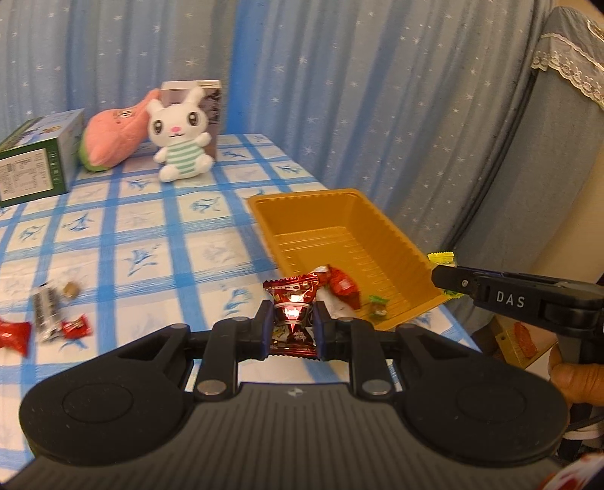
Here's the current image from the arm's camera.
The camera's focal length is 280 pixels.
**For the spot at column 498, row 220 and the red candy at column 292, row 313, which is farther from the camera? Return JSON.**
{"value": "spot at column 498, row 220"}

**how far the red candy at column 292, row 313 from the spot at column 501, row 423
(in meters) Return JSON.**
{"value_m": 0.118}

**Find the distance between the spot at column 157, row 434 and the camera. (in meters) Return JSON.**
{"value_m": 0.041}

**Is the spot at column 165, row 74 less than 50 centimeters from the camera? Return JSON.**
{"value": false}

